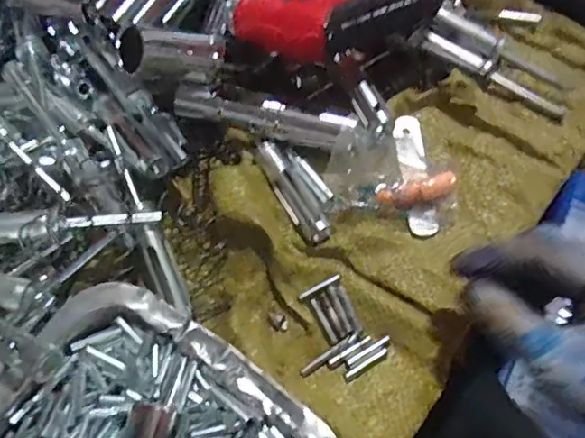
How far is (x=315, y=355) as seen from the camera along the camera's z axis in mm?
315

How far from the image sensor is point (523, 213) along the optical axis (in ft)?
1.11

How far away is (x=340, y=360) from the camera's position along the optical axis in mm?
309

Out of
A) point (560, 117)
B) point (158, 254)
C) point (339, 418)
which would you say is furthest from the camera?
point (560, 117)

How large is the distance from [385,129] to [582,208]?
55.5 cm

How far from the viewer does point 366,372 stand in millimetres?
310

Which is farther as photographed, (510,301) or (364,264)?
(364,264)

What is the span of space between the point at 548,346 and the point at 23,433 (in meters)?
0.27

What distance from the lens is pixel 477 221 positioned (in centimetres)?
34.0

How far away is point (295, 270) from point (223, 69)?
0.447ft

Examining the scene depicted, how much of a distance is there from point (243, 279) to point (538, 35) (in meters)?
0.28

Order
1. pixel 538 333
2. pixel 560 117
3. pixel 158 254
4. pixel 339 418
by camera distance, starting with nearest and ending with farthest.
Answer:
pixel 538 333, pixel 339 418, pixel 158 254, pixel 560 117

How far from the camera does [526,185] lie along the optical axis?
0.34 m

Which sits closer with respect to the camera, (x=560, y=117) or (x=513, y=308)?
(x=513, y=308)

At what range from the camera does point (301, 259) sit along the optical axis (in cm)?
33.7

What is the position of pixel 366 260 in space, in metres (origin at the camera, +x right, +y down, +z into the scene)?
(0.045, 0.026, 0.331)

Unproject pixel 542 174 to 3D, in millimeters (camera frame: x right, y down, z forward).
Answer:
(159, -28, 345)

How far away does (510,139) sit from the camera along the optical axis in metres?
0.36

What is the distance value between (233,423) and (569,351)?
6.62 inches

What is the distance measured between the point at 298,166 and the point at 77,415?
0.20 meters

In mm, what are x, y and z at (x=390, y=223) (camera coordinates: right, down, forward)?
(62, 3, 341)

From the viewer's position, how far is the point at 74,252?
34.3cm
